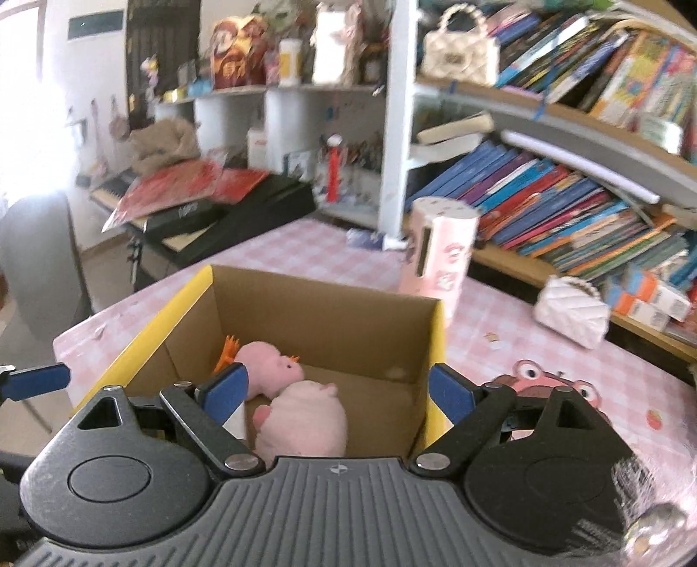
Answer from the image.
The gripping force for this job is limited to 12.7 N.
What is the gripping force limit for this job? 12.7 N
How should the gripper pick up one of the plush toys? Close gently around its soft body and lift it straight up, clear of the box walls.
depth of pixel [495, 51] 0.357 meters
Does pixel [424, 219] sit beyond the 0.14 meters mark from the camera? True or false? True
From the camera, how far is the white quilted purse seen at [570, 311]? 0.377 meters
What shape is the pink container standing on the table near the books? Roughly cylindrical
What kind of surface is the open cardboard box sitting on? It is on a table with a pink and white checked covering.
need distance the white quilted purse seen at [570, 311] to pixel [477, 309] 0.148 meters
